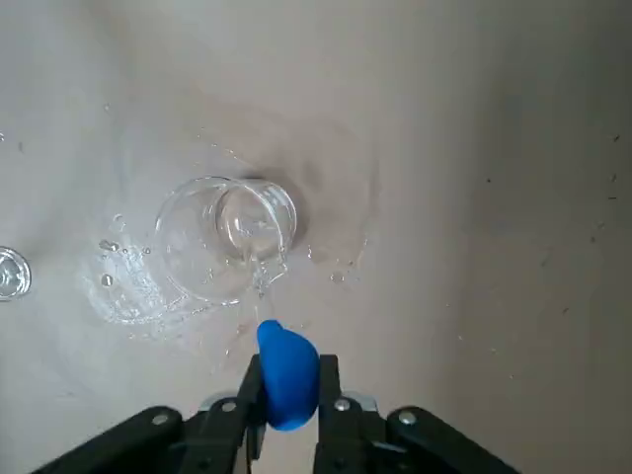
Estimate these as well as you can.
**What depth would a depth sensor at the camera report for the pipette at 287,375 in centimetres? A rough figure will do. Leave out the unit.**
13

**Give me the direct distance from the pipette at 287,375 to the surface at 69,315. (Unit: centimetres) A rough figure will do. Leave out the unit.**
38

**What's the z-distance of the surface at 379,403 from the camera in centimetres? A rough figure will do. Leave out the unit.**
41

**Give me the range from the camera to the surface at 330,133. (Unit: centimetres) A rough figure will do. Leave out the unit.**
37

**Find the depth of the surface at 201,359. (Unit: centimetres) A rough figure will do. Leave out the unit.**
41

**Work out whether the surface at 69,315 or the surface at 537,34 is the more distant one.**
surface at 69,315

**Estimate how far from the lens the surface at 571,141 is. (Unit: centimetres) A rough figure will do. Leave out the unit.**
36

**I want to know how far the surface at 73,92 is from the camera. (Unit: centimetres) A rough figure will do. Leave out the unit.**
37

